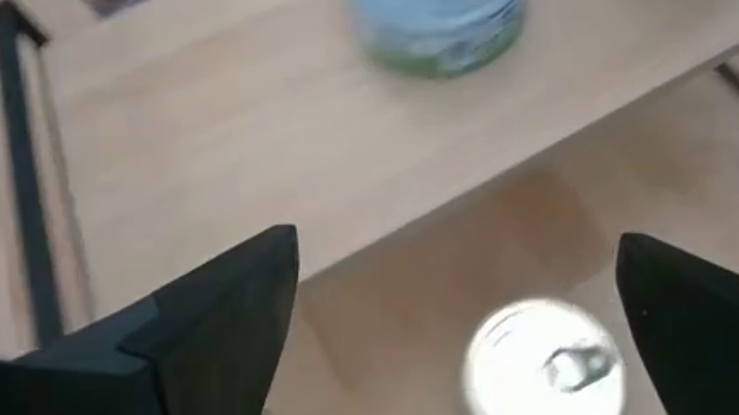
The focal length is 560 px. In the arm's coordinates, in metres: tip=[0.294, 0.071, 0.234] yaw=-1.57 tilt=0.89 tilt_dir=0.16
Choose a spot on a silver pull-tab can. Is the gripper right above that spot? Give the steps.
Silver pull-tab can: at (546, 378)
Going straight down, the gripper lands at: (508, 385)
Gap right in the image ≈ 0.020 m
Gap up in the image ≈ 0.003 m
Image right, in the arm's axes = (cos(yaw), sin(yaw)) = (cos(-1.57), sin(-1.57)) = (0.001, -1.000)
Image up, in the arm's axes = (-sin(yaw), cos(yaw)) = (1.000, 0.001)
Move = gap right · image right + gap up · image up = 0.020 · (0.001, -1.000) + 0.003 · (1.000, 0.001) = (0.003, -0.020) m
New position = tip + move = (0.294, 0.071) + (0.003, -0.020) = (0.297, 0.051) m
Distance to move = √(0.003² + (-0.020)²) = 0.02022 m
Lined up (within 0.02 m)? 0.02022 ≥ 0.02, so no
